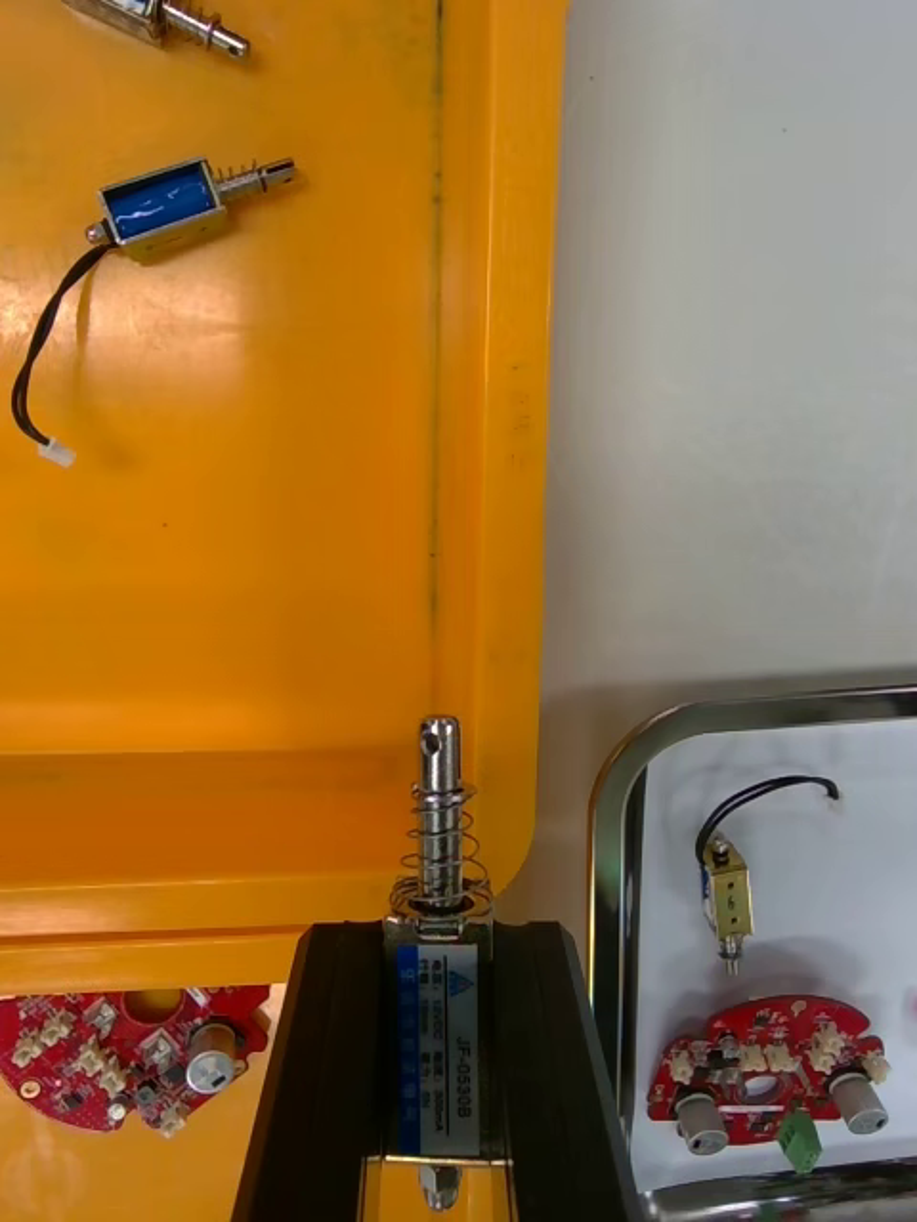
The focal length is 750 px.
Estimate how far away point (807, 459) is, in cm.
24.8
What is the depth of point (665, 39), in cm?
21.5
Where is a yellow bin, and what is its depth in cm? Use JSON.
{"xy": [319, 478], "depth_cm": 23.4}
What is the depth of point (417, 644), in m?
0.249
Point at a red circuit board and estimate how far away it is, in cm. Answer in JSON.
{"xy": [753, 1066], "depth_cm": 28.4}
